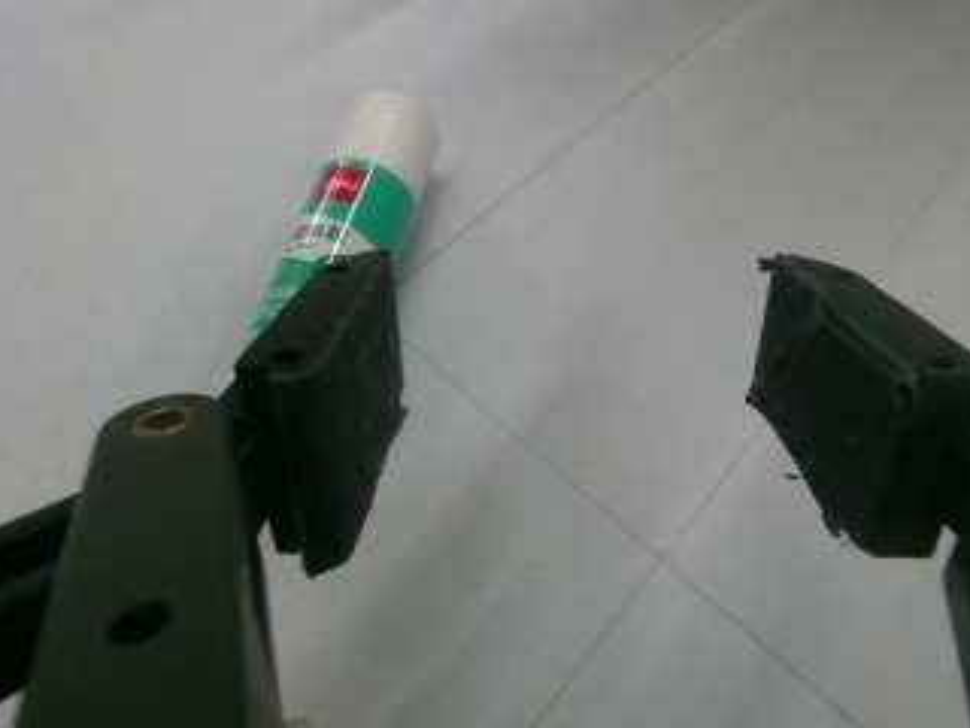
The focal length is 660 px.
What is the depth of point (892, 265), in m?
0.182
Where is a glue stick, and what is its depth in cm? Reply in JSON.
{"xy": [365, 198], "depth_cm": 15.2}
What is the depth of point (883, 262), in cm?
18.3
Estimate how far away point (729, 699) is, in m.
0.129
